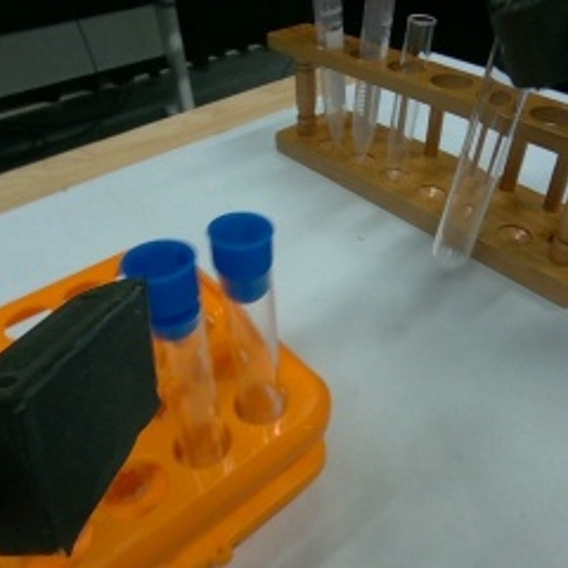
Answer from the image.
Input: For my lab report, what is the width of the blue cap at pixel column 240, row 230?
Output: about 0.5 inches
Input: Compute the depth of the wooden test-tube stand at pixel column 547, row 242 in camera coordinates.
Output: about 11.2 inches
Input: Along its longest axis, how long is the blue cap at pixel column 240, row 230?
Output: about 0.9 inches
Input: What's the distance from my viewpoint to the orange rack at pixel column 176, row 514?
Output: about 5.6 inches
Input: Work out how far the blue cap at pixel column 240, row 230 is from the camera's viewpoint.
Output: about 5.0 inches
